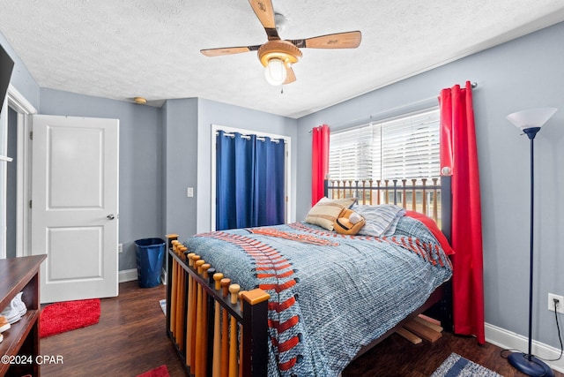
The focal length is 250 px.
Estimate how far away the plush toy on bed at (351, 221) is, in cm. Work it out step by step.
Edges: (337, 215), (360, 230)
True size ≈ 24.3 cm
Size in pixels = sqrt((360 - 337)^2 + (230 - 215)^2) = 27 px
Distance from the camera = focal length * true size / size in pixels = 250 * 24.3 / 27 = 225.0 cm
